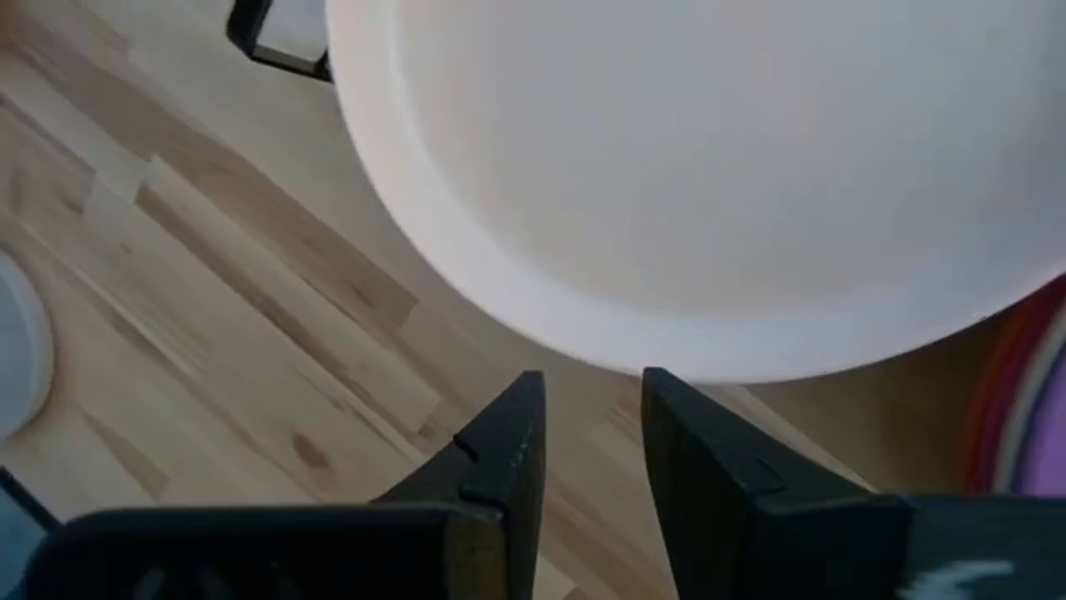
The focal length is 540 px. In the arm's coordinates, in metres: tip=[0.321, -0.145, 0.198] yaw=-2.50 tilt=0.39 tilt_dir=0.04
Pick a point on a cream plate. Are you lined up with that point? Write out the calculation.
Cream plate: at (717, 167)
Spot straight below the gripper: (682, 285)
Offset right in the image ≈ 0.020 m
Offset up in the image ≈ 0.049 m
Image right, in the arm's axes = (cos(yaw), sin(yaw)) = (cos(-2.50), sin(-2.50)) = (-0.801, -0.598)
Image up, in the arm's axes = (-sin(yaw), cos(yaw)) = (0.598, -0.801)
Move = offset right * image right + offset up * image up = 0.020 * (-0.801, -0.598) + 0.049 * (0.598, -0.801) = (0.013, -0.051) m
Goal = tip + move = (0.321, -0.145) + (0.013, -0.051) = (0.334, -0.196) m
Length of the move = sqrt(0.013^2 + (-0.051)^2) = 0.053 m
Lined up (within 0.02 m)? 0.053 >= 0.02, so no
